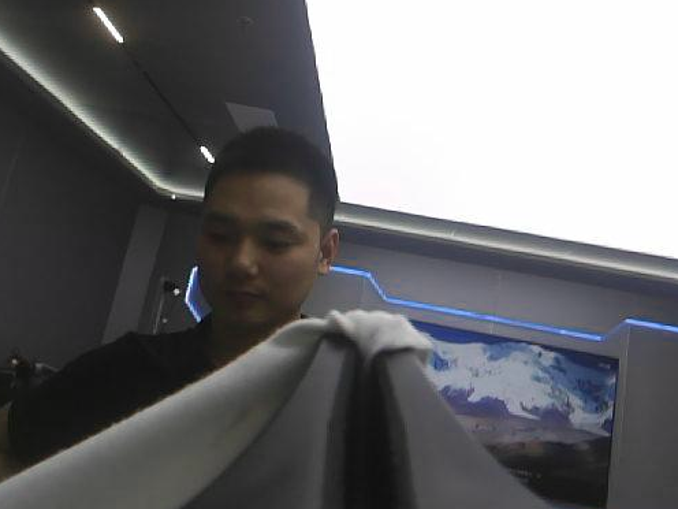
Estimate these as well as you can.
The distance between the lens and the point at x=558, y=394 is 497 centimeters.
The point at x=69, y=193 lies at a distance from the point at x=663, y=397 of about 448 centimeters.
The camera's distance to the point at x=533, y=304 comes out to 509 centimeters.
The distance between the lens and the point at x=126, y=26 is 277 centimeters.
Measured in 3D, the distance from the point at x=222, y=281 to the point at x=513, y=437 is 446 centimeters.
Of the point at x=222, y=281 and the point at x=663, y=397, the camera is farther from the point at x=663, y=397.
